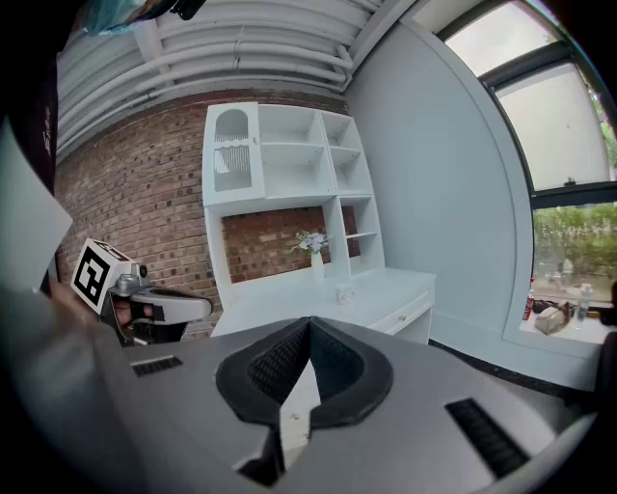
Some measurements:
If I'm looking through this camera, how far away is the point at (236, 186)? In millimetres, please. Somewhere near 643 mm.
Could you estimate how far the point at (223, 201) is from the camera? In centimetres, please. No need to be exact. Approximately 62 cm.
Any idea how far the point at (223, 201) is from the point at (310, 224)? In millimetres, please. Somewhere around 650 mm.
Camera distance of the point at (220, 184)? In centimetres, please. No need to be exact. 62 cm, roughly.
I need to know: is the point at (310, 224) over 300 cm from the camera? Nope
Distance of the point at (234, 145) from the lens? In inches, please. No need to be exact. The point at (234, 145) sits about 25 in away.
